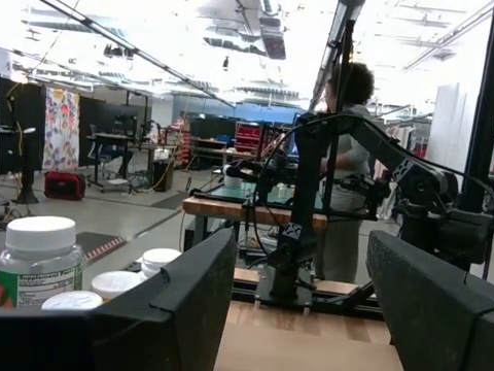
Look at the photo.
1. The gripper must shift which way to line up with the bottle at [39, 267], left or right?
Left, no doubt.
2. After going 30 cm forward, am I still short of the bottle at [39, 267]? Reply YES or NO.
NO
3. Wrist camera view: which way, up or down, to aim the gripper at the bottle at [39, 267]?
The answer is down.
